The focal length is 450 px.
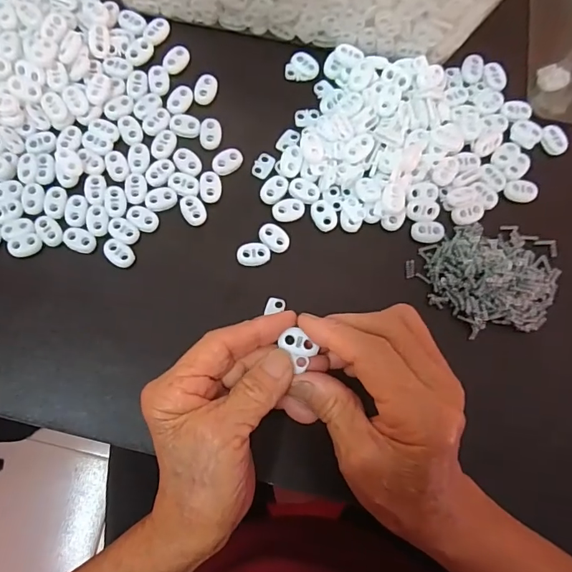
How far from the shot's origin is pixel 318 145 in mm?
336

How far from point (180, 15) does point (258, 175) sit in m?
0.139

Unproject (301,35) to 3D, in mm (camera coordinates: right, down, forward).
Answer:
(5, -180, 371)

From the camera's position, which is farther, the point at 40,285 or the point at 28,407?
the point at 40,285

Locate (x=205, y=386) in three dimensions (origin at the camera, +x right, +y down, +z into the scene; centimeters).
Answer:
(-4.3, 5.2, 21.8)

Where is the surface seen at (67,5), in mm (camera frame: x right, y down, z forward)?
(-165, -202, 343)

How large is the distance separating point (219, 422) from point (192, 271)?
0.430ft

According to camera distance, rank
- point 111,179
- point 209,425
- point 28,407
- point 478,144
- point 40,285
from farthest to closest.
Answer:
point 478,144
point 111,179
point 40,285
point 28,407
point 209,425

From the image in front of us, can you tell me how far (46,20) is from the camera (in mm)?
327

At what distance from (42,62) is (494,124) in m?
0.329

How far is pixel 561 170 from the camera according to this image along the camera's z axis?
0.386 metres

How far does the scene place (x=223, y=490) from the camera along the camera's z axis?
200 mm

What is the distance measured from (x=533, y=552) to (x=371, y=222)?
220mm

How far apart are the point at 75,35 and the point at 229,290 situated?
0.702 feet

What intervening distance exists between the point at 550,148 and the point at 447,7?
5.07 inches

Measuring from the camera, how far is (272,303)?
1.014 feet

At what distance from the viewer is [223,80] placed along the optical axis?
358mm

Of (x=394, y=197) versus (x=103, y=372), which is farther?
(x=394, y=197)

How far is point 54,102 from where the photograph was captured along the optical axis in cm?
31.7

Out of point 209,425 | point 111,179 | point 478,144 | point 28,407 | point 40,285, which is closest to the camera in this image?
point 209,425

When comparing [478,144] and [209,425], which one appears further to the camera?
[478,144]

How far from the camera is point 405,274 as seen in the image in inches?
13.20

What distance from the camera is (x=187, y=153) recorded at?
330mm
